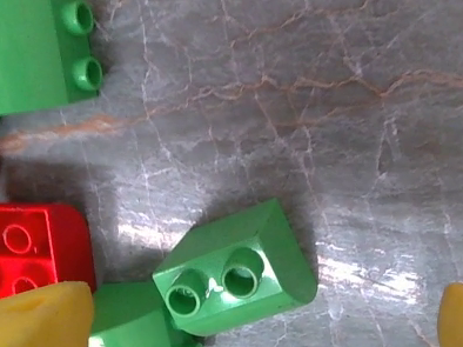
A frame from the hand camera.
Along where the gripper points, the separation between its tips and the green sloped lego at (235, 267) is 1.7 centimetres.
